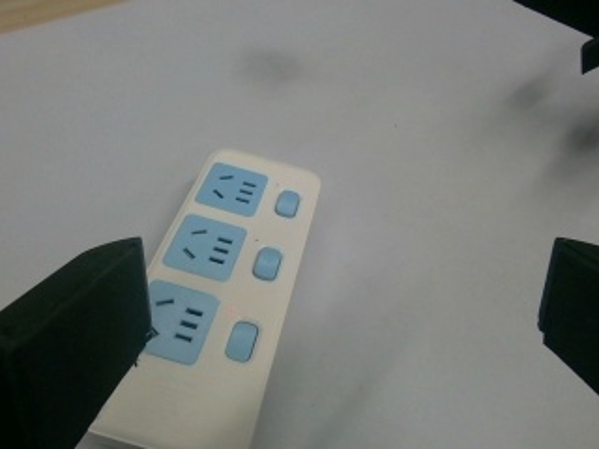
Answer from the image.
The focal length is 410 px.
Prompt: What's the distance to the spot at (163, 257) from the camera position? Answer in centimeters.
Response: 20.4cm

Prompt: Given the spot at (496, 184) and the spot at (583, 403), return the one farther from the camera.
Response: the spot at (496, 184)

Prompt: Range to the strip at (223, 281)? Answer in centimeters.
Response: 20.1cm

